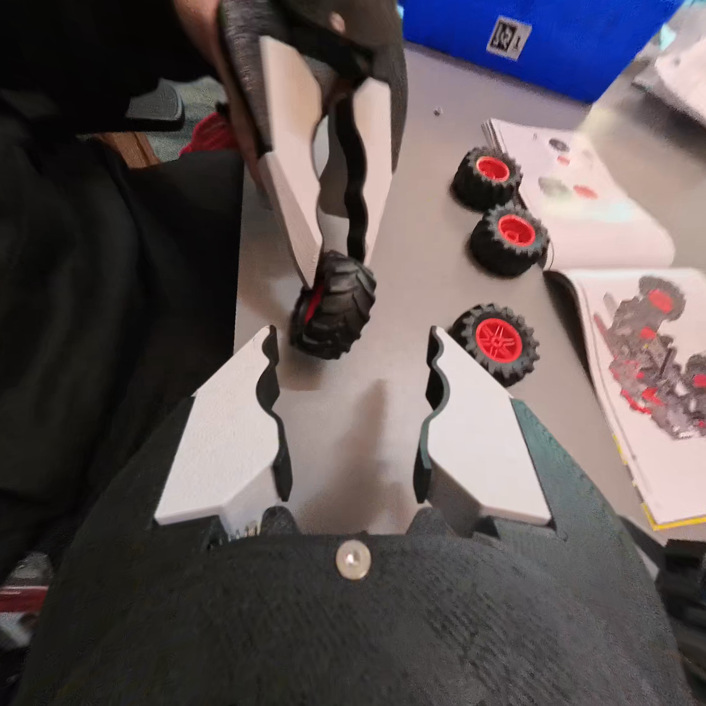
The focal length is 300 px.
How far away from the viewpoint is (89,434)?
0.604ft

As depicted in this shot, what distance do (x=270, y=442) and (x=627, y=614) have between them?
0.237 ft

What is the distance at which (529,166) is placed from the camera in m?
0.30

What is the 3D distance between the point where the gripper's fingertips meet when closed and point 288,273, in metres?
0.09

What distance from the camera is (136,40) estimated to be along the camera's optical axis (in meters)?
0.20

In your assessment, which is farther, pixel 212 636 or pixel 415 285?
pixel 415 285

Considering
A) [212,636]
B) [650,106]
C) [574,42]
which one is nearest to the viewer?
[212,636]

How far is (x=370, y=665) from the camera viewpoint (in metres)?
0.04

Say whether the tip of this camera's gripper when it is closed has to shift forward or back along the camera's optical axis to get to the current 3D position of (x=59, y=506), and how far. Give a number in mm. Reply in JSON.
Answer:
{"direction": "forward", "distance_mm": 24}

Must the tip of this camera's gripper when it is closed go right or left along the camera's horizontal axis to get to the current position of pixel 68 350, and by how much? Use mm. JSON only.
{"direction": "left", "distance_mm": 178}

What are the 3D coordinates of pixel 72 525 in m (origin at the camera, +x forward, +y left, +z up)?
(0.191, 0.181, -0.111)

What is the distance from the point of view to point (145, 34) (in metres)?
0.20

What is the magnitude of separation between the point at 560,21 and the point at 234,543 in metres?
0.54

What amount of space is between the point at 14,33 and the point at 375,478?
14.16 inches

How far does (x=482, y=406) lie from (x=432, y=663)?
6.0cm

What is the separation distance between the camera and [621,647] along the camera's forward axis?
0.144 feet

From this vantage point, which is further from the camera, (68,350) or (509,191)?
(509,191)

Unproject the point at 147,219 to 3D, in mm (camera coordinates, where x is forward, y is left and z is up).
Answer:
(273, 189, 123)

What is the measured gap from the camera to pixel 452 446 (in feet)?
0.24

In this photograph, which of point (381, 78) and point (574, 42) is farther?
point (574, 42)

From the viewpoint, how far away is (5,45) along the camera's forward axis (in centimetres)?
19.3

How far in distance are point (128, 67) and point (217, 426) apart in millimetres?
299

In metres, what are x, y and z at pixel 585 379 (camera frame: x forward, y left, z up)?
(0.214, -0.168, -0.019)

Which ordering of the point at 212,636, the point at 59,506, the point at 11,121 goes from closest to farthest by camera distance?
the point at 212,636 < the point at 59,506 < the point at 11,121

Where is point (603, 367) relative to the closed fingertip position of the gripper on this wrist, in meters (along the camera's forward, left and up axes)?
(0.062, -0.181, -0.025)

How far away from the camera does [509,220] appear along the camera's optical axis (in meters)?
0.24

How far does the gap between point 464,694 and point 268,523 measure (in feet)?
0.12
